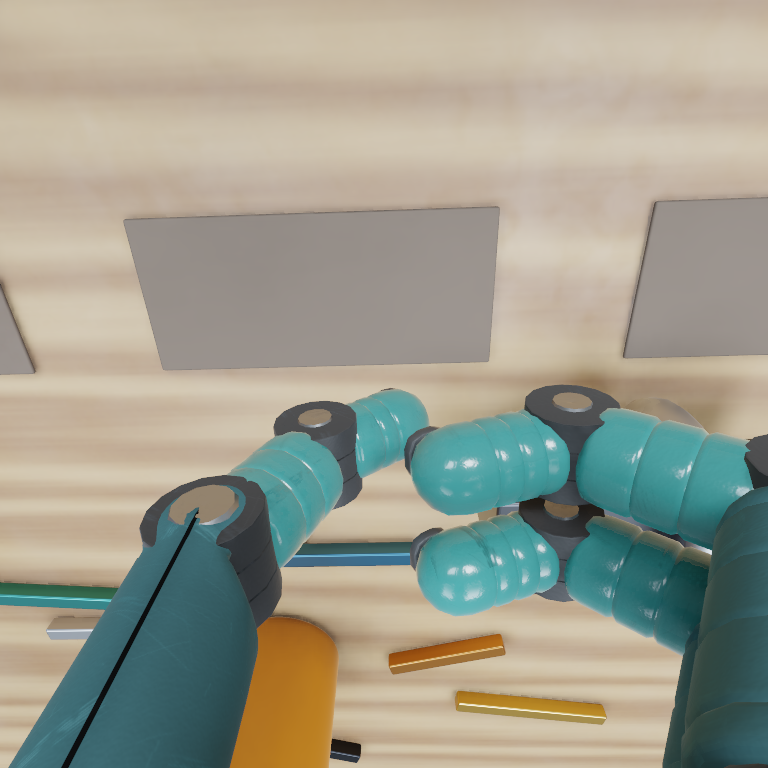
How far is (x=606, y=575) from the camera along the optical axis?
8.7 cm

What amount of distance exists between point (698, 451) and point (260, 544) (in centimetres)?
6.8

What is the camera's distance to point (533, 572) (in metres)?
0.09

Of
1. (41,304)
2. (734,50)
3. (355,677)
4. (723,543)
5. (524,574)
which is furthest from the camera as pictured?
(355,677)

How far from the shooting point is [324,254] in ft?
0.90

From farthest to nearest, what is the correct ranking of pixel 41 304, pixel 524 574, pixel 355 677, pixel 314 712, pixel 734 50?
1. pixel 355 677
2. pixel 314 712
3. pixel 41 304
4. pixel 734 50
5. pixel 524 574

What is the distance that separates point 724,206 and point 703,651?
280mm

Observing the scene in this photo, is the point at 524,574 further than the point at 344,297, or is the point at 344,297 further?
the point at 344,297

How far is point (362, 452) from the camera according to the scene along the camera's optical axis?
0.11 meters

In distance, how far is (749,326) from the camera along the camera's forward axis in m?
0.29

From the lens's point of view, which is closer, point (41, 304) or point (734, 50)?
point (734, 50)

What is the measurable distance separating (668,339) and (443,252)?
14.4 cm

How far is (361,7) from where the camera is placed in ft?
0.74

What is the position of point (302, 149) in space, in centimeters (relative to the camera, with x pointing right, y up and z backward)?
(-4.1, 11.8, -25.3)

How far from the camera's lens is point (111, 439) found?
0.34 m

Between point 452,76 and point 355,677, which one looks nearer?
point 452,76

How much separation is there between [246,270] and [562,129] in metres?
0.18

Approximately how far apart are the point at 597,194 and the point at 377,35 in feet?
0.44

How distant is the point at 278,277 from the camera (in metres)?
0.28

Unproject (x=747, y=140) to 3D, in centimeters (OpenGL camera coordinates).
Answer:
(18.0, 12.1, -24.9)

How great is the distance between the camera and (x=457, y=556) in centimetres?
8.9

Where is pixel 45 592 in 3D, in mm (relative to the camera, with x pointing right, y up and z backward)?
(-267, -164, -396)

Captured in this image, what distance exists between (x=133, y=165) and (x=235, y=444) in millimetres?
175
